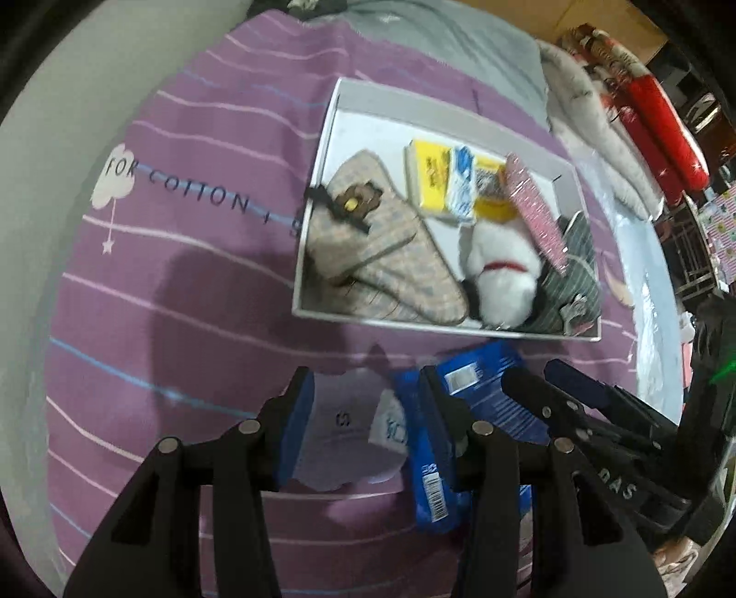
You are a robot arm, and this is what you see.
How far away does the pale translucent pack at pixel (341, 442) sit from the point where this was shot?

13 cm.

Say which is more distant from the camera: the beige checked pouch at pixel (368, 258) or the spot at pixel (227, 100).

The spot at pixel (227, 100).

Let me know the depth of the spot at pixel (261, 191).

18 cm.

